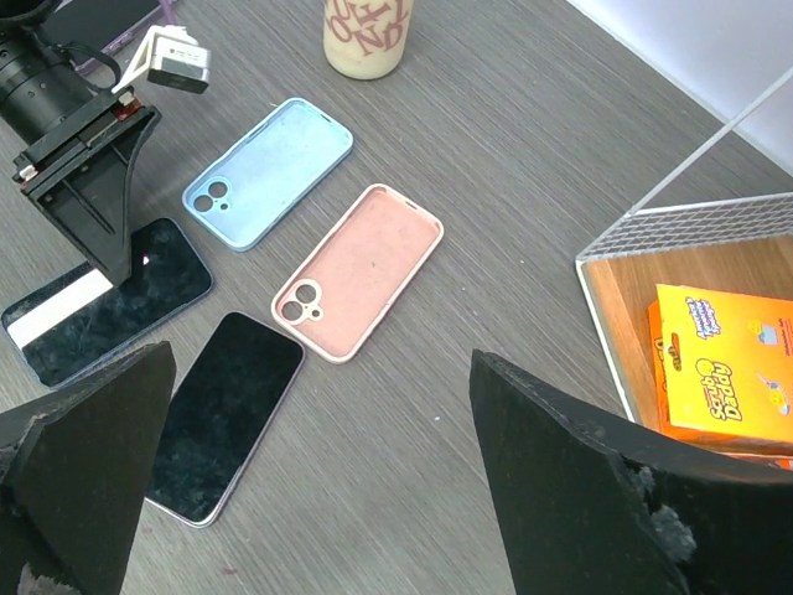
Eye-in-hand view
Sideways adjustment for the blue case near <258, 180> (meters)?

Looks like 0.059 m left.

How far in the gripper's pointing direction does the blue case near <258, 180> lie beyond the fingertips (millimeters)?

Approx. 290 mm.

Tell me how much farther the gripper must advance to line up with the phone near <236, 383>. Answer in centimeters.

Close to 11.9 cm.

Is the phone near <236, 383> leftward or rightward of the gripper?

The answer is left.

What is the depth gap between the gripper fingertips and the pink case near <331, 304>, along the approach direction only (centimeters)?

Roughly 18.3 cm ahead of the tips.

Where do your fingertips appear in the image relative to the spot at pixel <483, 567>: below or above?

In the image, the fingertips are above the spot at pixel <483, 567>.

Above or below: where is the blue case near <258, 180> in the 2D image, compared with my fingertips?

In the 2D image, the blue case near <258, 180> is above the fingertips.

